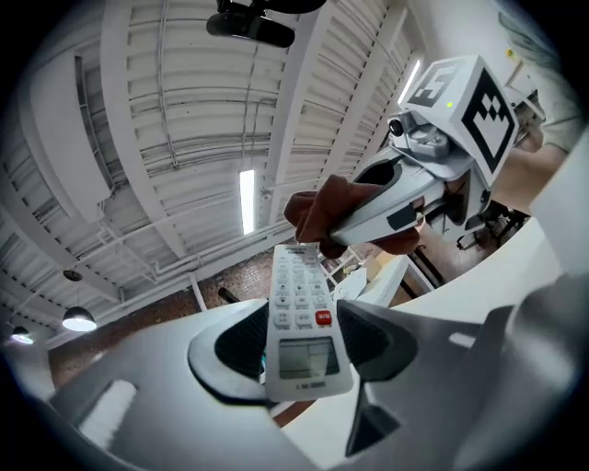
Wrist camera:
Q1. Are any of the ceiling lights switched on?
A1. Yes, they are.

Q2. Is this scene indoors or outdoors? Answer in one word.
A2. Indoors

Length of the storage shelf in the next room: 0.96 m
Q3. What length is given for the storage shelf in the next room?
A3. 0.96 m

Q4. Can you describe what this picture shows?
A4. A gripper holds a white remote control upright in a room with a white beamed ceiling, while a hand holds another device with black-and-white square markers on it.

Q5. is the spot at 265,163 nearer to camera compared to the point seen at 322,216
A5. nope

